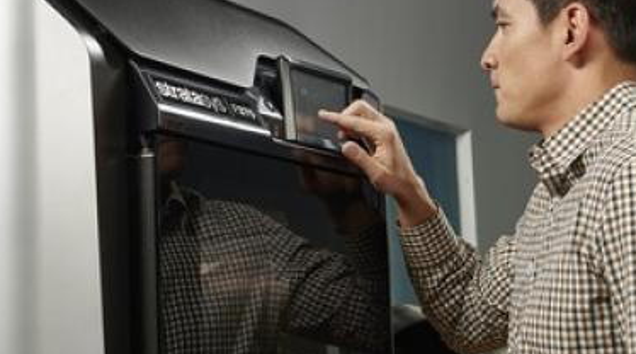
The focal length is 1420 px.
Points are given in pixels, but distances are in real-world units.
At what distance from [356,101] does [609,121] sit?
0.34m

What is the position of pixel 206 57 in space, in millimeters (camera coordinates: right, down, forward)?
(-119, -128, 1508)

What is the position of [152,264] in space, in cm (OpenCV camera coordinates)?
(-16, 8, 134)

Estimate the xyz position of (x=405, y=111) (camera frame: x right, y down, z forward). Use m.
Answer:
(0.22, -0.17, 3.66)

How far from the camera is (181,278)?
4.56 ft

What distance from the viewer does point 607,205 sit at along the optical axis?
1.38 meters

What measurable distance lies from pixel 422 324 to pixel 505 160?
1283mm

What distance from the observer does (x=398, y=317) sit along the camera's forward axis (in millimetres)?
2904

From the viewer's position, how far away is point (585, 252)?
141cm

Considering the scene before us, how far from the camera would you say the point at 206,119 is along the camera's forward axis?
1.44 m

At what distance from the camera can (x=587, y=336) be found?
1.40 meters

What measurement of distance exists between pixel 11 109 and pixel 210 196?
0.24 m

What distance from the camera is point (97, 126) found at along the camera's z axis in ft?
4.33

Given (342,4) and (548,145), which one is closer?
(548,145)

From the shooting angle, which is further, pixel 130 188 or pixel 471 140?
pixel 471 140

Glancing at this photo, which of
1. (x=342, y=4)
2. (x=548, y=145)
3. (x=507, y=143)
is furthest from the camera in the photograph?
(x=507, y=143)

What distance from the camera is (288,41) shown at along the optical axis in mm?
1730

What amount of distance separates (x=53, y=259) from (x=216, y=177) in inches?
8.7

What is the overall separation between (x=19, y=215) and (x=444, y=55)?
267 cm

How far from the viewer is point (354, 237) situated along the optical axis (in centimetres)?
171

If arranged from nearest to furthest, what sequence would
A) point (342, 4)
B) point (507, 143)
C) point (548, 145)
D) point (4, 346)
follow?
point (4, 346)
point (548, 145)
point (342, 4)
point (507, 143)

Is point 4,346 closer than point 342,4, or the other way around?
point 4,346

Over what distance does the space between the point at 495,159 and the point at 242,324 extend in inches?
105
